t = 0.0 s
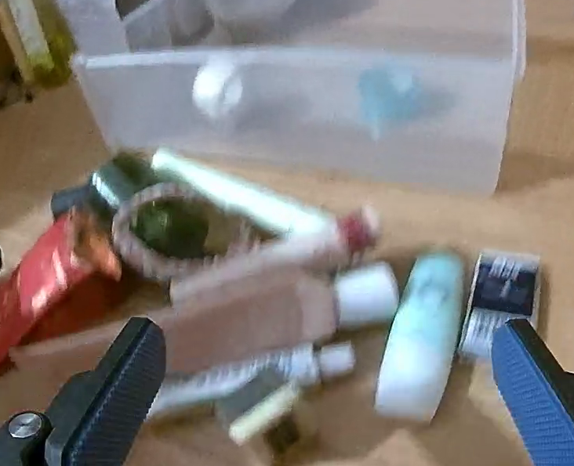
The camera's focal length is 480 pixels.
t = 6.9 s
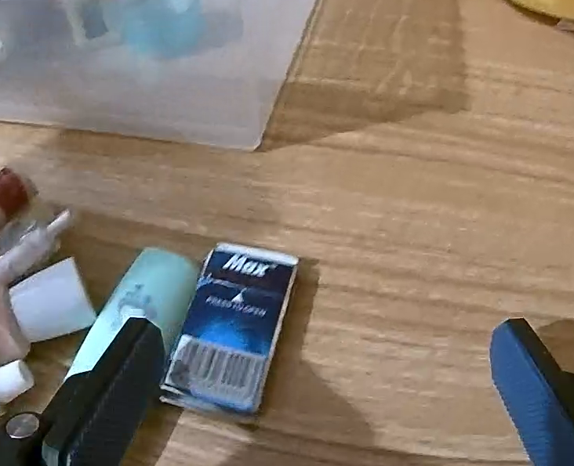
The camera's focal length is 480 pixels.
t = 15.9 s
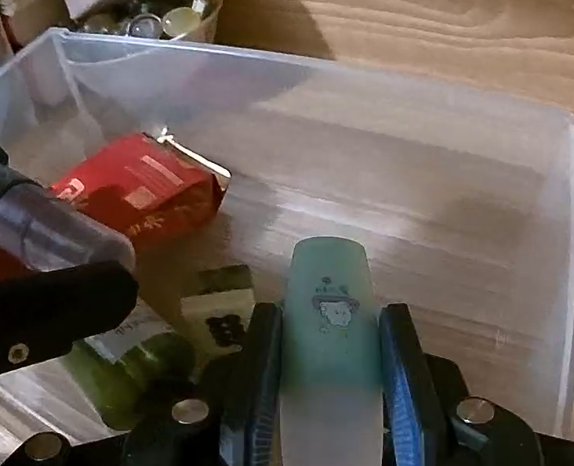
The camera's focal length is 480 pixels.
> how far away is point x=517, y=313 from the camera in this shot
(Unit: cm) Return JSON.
{"estimate_cm": 17}
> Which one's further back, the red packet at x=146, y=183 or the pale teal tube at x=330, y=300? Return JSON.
{"estimate": "red packet"}
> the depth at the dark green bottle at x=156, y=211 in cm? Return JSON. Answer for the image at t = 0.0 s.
{"estimate_cm": 20}
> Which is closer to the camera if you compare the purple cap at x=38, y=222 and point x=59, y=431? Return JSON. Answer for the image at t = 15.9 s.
{"estimate": "purple cap at x=38, y=222"}
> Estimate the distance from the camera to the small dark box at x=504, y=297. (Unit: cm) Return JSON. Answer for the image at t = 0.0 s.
{"estimate_cm": 18}
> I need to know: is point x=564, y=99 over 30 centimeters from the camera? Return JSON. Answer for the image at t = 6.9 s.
{"estimate": false}
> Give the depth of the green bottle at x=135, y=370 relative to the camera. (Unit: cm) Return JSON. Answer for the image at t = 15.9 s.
{"estimate_cm": 14}
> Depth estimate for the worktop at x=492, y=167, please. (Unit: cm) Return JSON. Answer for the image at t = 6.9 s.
{"estimate_cm": 17}
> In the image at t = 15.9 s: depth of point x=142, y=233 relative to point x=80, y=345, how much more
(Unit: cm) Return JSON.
{"estimate_cm": 5}
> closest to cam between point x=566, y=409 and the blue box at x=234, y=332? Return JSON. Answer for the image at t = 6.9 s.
{"estimate": "point x=566, y=409"}
